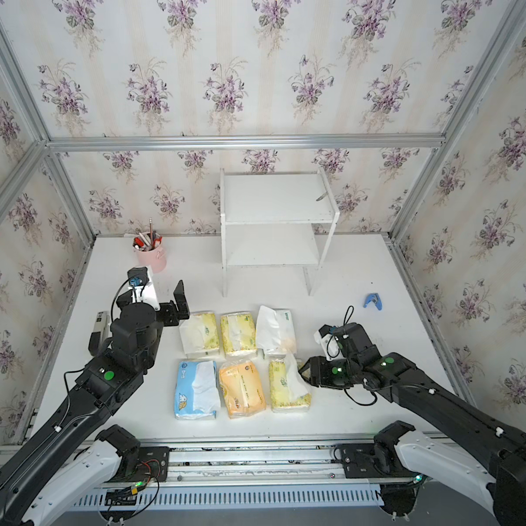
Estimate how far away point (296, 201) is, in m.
0.840
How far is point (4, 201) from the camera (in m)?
0.755
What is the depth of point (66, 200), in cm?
109.1
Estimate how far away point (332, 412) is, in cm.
83.2
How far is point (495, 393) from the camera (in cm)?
82.6
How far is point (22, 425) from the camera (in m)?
0.840
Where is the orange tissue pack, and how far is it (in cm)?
(240, 382), 84.1 cm
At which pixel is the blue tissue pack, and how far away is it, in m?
(197, 392), 0.793 m
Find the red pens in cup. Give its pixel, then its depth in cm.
(145, 242), 107.1 cm
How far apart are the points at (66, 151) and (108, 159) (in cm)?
12.4
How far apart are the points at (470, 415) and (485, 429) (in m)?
0.025
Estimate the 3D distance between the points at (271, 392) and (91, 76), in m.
0.942
